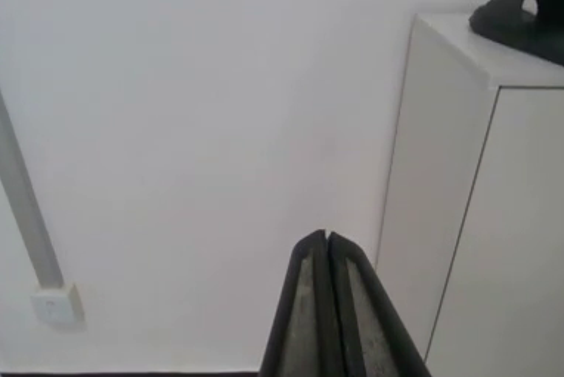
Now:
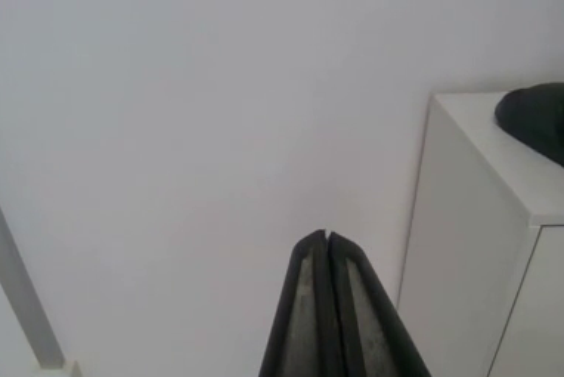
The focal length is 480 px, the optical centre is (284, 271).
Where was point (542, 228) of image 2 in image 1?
[500, 89]
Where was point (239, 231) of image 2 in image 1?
[235, 150]
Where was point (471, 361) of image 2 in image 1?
[444, 242]
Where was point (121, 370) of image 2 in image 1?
[118, 294]
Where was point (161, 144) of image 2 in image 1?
[164, 58]
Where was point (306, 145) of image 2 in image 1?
[299, 64]
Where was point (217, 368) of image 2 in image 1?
[210, 295]
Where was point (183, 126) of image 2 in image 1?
[186, 41]
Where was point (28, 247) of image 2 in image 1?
[35, 160]
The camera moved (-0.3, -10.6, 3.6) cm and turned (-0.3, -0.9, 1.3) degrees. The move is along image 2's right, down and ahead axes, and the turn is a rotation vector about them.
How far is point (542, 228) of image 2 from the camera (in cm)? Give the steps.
In image 1: (500, 89)
Lens distortion: small
With the camera's turn undone = (500, 89) rotated by (0.3, 0.9, -1.3) degrees = (505, 80)
Parallax in y = 80 - 228 = -148 px
Pixels from centre = 80 - 271 = -191 px
Depth = (focal length × move down - pixels from centre × move ahead) / parallax = (480 × (-10.6) - (-191) × 3.6) / (-148) = (-5088 - (-687.6)) / (-148) = -4400.4 / (-148) = 29.7 cm
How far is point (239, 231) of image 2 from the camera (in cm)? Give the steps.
In image 1: (235, 150)
Lens distortion: small
With the camera's turn undone = (235, 150) rotated by (0.3, 0.9, -1.3) degrees = (240, 149)
Parallax in y = 149 - 231 = -82 px
Pixels from centre = 149 - 271 = -122 px
Depth = (focal length × move down - pixels from centre × move ahead) / parallax = (480 × (-10.6) - (-122) × 3.6) / (-82) = (-5088 - (-439.2)) / (-82) = -4648.8 / (-82) = 56.7 cm
